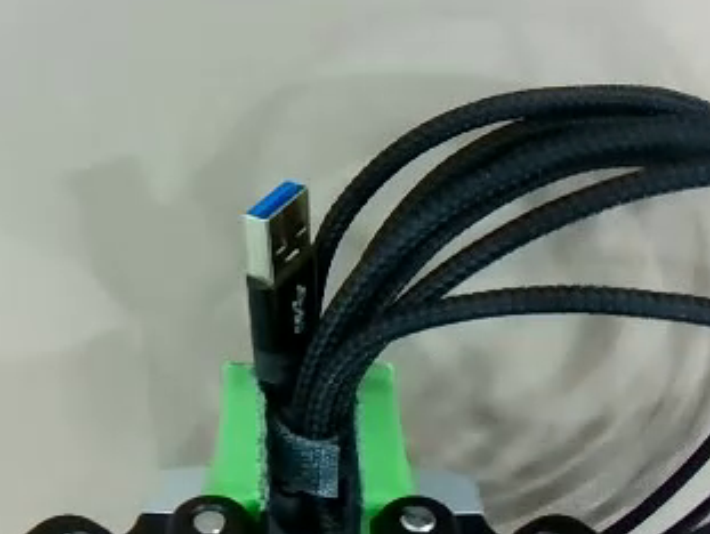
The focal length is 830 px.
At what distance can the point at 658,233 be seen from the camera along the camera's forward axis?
187 millimetres

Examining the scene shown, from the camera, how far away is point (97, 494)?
7.16 inches

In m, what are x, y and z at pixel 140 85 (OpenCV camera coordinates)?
(-0.043, -0.036, 0.159)

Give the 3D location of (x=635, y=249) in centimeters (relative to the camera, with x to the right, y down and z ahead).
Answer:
(6.6, -0.4, 18.7)

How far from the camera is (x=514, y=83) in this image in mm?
171

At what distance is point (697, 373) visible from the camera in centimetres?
20.0

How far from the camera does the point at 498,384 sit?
0.190m

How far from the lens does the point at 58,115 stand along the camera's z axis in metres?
0.158

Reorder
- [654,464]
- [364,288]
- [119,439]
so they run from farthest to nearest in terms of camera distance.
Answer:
[654,464]
[119,439]
[364,288]

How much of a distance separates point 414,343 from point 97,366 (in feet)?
0.230

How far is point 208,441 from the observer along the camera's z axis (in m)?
0.183

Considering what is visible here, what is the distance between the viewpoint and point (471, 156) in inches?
5.02

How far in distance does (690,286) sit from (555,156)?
0.289 ft

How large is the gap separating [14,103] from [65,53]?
0.048ft

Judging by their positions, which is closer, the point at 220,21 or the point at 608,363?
the point at 220,21

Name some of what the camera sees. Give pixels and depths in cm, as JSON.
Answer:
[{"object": "coil", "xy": [640, 249], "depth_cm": 18.7}, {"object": "blue-tipped USB plug", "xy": [279, 243], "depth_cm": 12.5}]

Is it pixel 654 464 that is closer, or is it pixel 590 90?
pixel 590 90

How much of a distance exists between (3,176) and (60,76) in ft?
0.080
